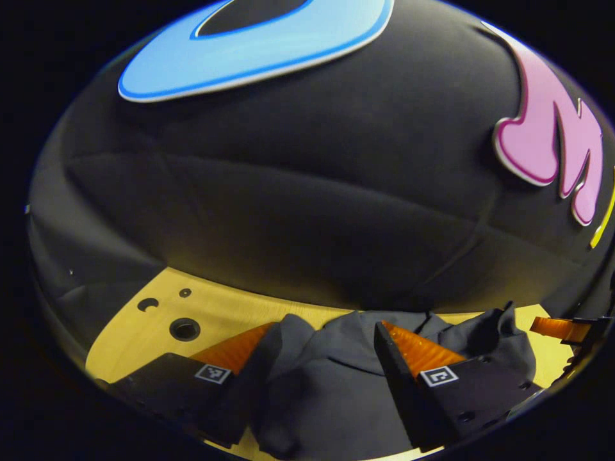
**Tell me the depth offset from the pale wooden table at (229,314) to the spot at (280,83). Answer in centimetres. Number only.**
-18.2

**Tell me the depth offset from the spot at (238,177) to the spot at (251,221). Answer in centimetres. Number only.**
3.5

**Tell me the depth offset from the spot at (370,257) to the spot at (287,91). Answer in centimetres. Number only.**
-9.5

